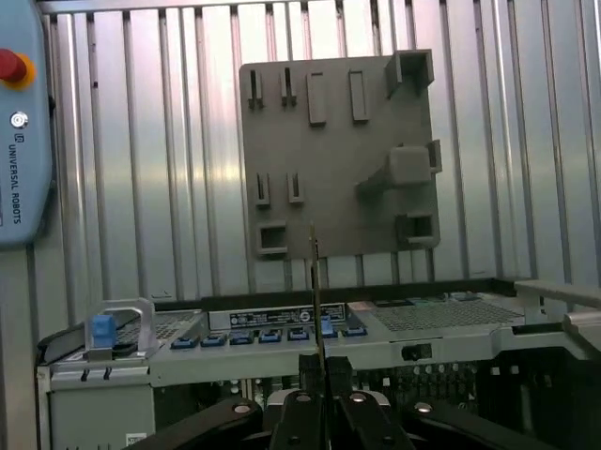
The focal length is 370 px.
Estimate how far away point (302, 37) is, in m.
0.417
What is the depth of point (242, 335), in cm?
26.7
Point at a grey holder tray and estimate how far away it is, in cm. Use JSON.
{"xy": [343, 155], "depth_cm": 40.5}
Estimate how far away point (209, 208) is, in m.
0.408
